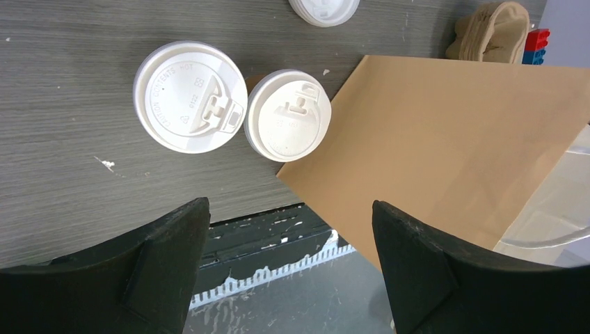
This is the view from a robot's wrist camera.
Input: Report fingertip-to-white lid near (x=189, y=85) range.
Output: Estimated at 13.9 cm.
